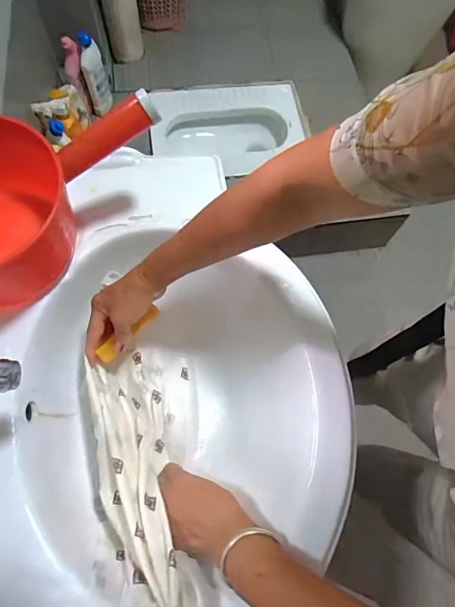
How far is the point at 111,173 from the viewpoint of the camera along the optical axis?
0.510 meters

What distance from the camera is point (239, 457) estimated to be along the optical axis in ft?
1.636

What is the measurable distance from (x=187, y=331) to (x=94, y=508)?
0.813ft

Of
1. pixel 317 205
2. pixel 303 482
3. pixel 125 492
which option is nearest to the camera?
pixel 317 205

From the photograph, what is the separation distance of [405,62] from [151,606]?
1.832 m

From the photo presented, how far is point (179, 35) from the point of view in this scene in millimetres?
1405

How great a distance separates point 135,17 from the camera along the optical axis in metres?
1.312

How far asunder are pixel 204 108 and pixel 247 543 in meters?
1.301

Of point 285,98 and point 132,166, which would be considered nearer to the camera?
point 132,166

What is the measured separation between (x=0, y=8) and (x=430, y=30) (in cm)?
139.2

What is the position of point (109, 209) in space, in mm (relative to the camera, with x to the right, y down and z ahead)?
(-153, -121, 501)

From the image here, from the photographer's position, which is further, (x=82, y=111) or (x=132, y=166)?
(x=82, y=111)

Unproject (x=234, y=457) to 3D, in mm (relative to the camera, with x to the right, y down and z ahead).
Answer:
(9, 198, 498)

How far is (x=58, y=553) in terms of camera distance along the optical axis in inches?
14.73

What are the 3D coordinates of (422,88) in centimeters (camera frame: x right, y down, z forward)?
(11.5, -12.8, 23.0)

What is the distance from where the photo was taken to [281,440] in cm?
51.8

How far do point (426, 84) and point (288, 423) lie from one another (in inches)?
16.57

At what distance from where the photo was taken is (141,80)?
4.533ft

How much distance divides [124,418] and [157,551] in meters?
0.144

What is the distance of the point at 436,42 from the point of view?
145.8 cm

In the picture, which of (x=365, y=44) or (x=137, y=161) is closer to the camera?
(x=137, y=161)

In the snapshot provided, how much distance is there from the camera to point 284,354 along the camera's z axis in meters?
0.558

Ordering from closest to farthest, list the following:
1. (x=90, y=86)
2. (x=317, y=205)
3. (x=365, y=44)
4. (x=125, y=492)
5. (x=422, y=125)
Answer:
(x=422, y=125) → (x=317, y=205) → (x=125, y=492) → (x=90, y=86) → (x=365, y=44)
